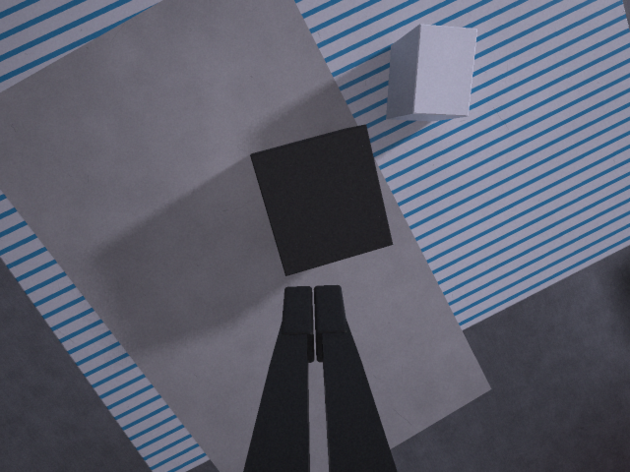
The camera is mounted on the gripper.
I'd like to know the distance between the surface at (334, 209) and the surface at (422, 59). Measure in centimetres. 11.8 centimetres
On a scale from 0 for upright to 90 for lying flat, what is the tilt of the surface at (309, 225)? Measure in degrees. 90°
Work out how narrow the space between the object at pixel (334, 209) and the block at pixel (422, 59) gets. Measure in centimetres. 3.5 centimetres
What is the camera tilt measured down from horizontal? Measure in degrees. 75°
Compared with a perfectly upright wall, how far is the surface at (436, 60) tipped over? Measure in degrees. 90°
